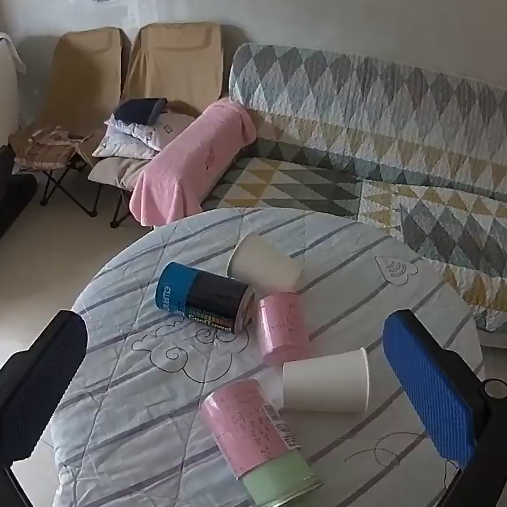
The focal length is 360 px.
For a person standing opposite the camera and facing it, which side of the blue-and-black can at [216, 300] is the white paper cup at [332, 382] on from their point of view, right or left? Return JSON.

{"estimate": "left"}

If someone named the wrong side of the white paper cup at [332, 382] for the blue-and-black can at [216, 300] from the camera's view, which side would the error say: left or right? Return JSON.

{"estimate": "right"}

